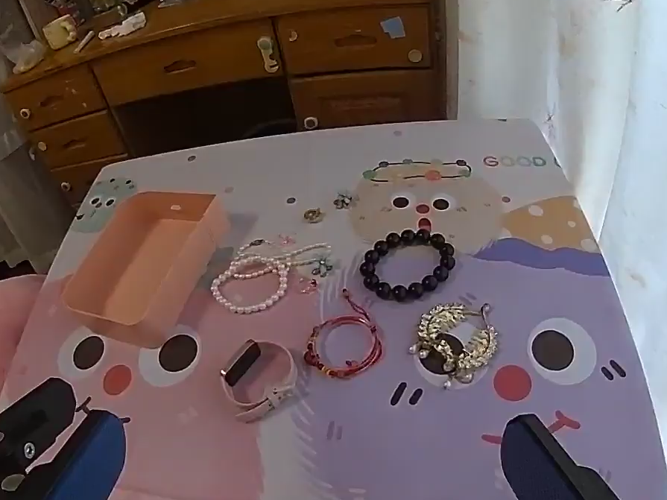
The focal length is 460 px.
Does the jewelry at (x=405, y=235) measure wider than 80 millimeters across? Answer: yes
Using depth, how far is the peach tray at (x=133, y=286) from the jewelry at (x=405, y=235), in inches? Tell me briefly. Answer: The estimated distance from the jewelry at (x=405, y=235) to the peach tray at (x=133, y=286) is 12.3 inches.
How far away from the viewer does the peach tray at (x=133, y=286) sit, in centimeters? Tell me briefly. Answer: Looking through the camera, the peach tray at (x=133, y=286) is about 51.0 centimeters away.
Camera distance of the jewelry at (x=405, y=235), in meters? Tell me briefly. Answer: The jewelry at (x=405, y=235) appears at a camera distance of 0.469 meters.
